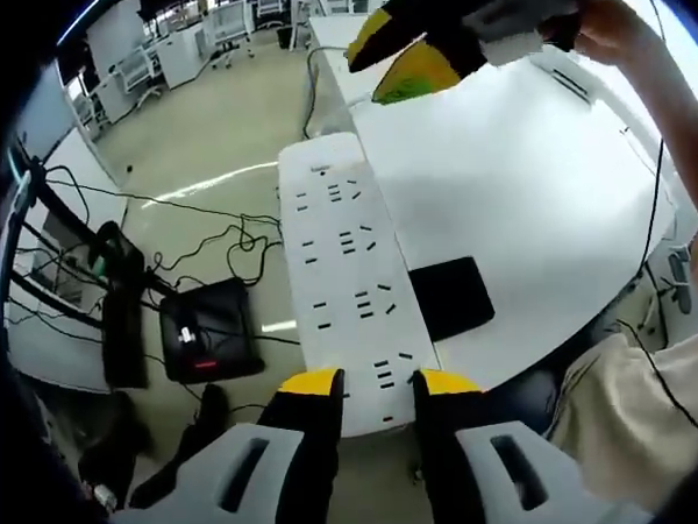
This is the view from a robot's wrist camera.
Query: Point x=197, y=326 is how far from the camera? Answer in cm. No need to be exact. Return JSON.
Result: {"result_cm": 80}
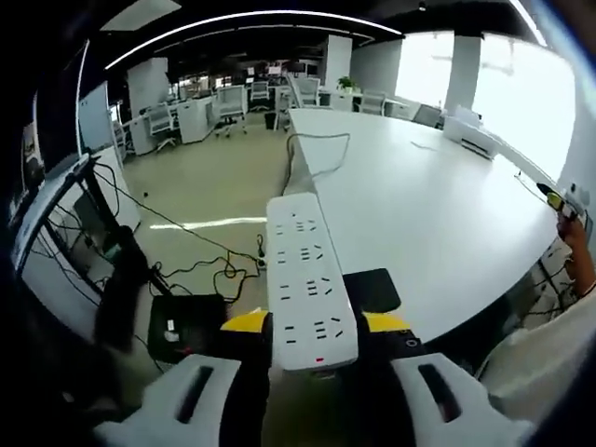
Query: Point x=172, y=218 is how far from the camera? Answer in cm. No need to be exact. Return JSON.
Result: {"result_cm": 133}
